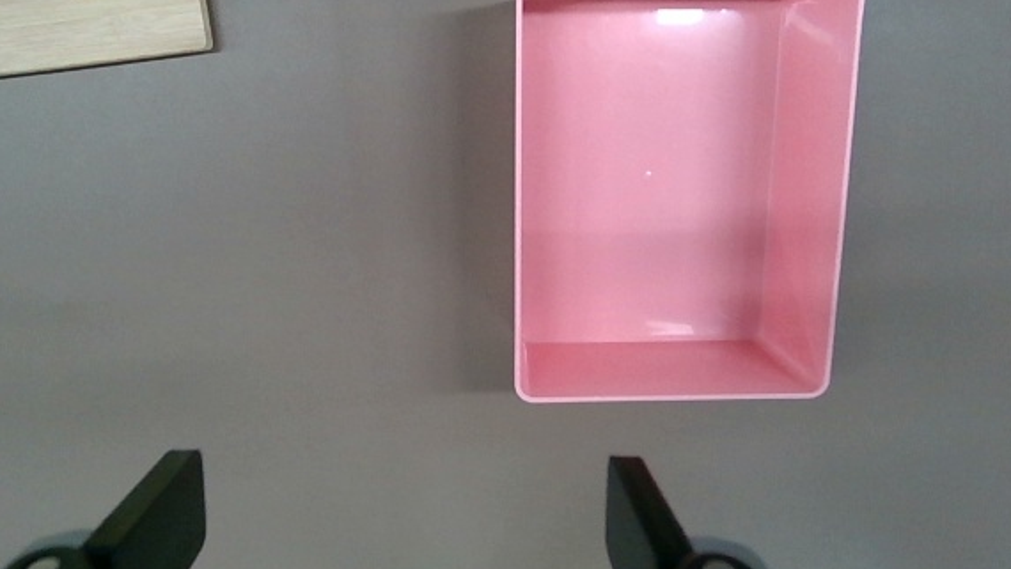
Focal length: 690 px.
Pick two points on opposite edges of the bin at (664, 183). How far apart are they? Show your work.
True size ≈ 25.4 cm
Opposite edges: (515, 181), (848, 181)
Size in the image = 848 - 515 = 333 px
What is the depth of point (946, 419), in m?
0.63
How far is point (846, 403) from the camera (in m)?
0.63
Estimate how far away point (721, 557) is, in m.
0.11
